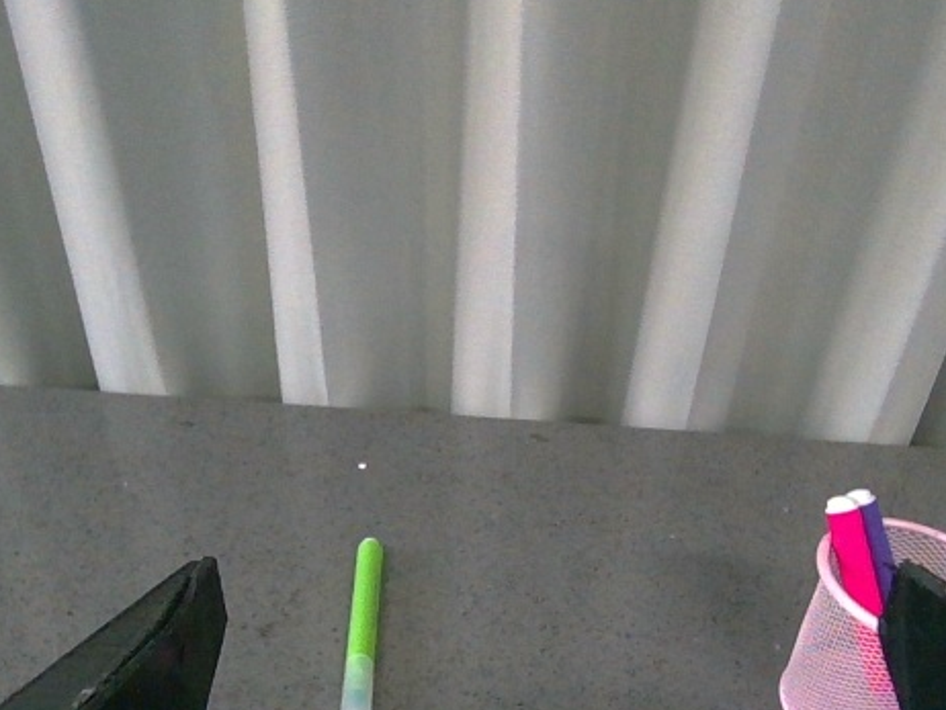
Q1. Exercise: find the lateral displacement from the fingertips to the green marker. (Unit: meters)
A1. left: 0.068

Q2. Forward distance along the approach axis, fingertips to the green marker? (Unit: meters) Number only.
A2. 0.234

Q3. Where is the green marker vertically relative to where my hand is pointing, in the wrist camera image? (Unit: meters)
A3. down: 0.259

